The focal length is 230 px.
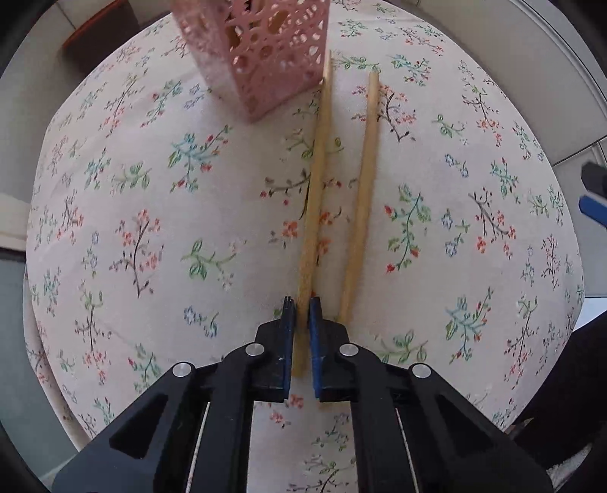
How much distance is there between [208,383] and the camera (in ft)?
0.203

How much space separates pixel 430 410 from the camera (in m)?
0.046

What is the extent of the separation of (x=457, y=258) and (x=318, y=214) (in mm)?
97

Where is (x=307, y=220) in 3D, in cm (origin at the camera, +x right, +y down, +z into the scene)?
(0.2, -1.5, 13.1)

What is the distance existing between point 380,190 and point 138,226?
161mm

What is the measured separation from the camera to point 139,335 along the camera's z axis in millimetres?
120

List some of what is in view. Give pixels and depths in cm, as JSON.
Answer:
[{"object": "pink perforated holder", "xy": [258, 53], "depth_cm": 8.9}]

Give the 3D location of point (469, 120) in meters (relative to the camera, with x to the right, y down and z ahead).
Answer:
(0.147, -0.114, 0.146)

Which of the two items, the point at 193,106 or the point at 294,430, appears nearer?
the point at 294,430

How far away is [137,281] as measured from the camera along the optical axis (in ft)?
0.411

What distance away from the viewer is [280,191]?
5.29 inches

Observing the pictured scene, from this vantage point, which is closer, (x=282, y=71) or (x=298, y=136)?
(x=282, y=71)

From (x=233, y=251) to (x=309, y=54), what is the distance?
13.2 centimetres

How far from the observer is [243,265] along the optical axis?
0.128 meters

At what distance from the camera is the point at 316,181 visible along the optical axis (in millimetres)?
134

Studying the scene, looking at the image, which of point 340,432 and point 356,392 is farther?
point 340,432

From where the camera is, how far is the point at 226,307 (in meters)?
0.125

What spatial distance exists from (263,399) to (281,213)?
98 millimetres
